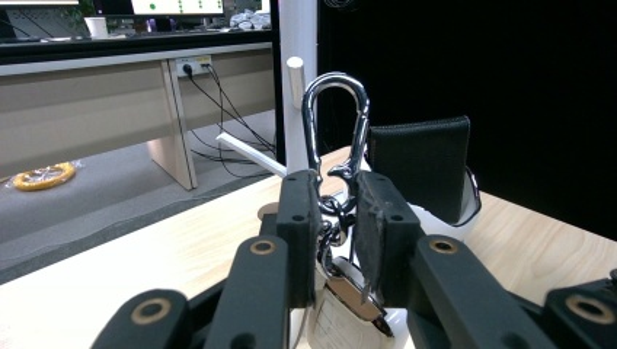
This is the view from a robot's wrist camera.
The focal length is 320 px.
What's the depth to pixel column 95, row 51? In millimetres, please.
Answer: about 836 mm
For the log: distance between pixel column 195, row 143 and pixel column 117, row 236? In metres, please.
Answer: about 0.899 m
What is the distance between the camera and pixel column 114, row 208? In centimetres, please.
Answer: about 153.5 cm
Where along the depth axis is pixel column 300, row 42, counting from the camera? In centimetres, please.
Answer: about 17.4 cm
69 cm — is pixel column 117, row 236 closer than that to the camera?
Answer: no
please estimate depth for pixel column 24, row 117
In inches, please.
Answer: about 44.2 in
